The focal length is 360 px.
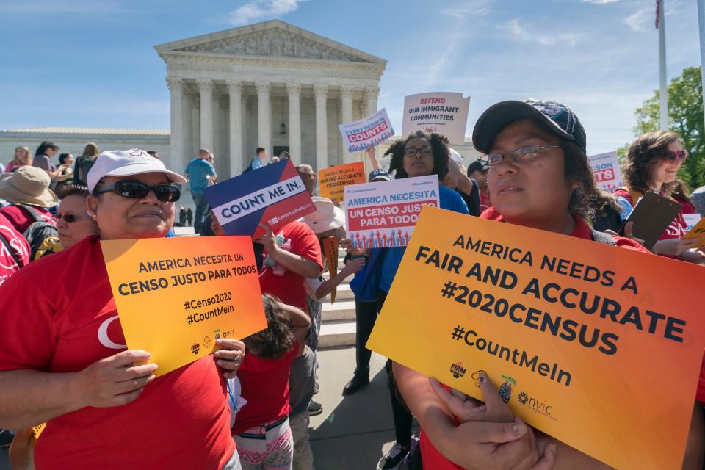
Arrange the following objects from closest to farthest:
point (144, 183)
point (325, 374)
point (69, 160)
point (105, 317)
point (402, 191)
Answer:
1. point (105, 317)
2. point (144, 183)
3. point (402, 191)
4. point (325, 374)
5. point (69, 160)

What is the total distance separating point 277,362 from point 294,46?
3586 centimetres

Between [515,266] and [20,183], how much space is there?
165 inches

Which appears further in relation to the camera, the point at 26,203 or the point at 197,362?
the point at 26,203

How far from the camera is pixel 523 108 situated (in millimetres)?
1323

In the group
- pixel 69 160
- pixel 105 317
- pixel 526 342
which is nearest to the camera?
pixel 526 342

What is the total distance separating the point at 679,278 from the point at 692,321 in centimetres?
10

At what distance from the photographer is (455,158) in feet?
13.5

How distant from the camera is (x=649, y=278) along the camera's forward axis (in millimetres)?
932

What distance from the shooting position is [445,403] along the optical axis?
1.11 meters

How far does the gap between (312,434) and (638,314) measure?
323cm

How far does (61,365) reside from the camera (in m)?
1.35

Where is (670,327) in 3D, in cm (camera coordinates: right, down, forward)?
(79, 23, 90)

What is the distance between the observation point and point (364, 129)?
6527 millimetres

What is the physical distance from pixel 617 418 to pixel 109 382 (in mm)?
1488

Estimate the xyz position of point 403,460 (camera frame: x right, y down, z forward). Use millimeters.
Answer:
(384, 1695, 2723)

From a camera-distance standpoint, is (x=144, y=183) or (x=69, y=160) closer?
(x=144, y=183)

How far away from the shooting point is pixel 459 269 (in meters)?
1.16

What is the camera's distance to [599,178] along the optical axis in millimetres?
5332

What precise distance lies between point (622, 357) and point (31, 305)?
190 cm

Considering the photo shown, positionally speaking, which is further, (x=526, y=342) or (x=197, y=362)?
(x=197, y=362)

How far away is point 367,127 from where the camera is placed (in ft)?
21.4

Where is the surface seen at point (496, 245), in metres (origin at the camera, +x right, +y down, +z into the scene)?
(0.45, 0.03, 1.13)
